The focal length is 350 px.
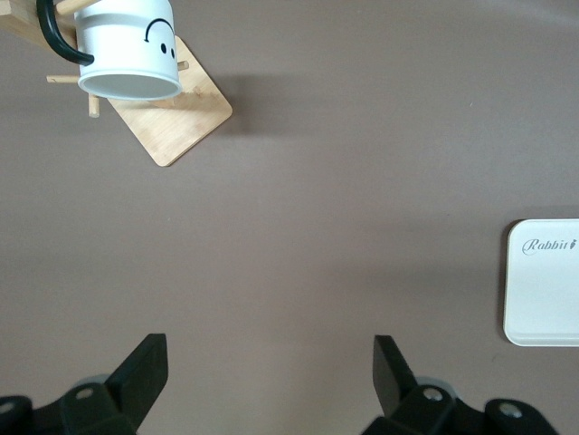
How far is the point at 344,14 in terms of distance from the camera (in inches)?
22.27

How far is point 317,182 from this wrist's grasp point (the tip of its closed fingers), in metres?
0.455

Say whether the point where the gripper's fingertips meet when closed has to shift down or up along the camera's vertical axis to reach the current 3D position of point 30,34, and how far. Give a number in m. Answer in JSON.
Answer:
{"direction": "up", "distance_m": 0.220}

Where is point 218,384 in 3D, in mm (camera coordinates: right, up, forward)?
(-137, -303, 647)

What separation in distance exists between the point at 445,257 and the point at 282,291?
0.288 meters

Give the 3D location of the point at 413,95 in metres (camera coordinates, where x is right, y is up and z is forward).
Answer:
(0.200, 0.207, 0.575)

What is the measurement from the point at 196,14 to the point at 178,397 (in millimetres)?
679

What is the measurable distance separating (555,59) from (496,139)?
0.150 meters

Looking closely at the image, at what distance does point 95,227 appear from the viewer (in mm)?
626

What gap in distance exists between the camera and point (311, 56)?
0.576 m

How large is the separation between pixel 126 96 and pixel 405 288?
51.0 centimetres

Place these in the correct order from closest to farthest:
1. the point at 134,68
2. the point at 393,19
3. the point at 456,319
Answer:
the point at 134,68 < the point at 393,19 < the point at 456,319

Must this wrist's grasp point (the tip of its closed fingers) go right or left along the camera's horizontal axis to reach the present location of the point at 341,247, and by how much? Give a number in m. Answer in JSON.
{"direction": "right", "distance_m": 0.095}

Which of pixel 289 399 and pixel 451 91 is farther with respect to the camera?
pixel 289 399

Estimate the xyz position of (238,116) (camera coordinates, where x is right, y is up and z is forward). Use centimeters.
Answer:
(-9.1, 17.7, 59.2)

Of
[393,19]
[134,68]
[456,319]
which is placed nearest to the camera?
[134,68]

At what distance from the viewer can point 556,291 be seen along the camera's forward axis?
1.961 ft

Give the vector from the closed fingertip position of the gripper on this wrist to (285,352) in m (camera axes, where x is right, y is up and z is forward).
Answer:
(-0.002, -0.174, 0.470)

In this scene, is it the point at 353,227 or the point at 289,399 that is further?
the point at 289,399

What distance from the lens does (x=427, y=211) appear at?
594mm

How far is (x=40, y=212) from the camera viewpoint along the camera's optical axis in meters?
0.628

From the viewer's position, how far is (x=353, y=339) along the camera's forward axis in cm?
62.5

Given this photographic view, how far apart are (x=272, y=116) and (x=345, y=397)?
0.517 meters

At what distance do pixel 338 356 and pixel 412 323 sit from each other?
0.473 ft

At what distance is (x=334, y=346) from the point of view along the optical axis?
24.75 inches

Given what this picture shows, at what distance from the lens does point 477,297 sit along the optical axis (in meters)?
0.607

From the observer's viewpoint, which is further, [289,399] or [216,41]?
[289,399]
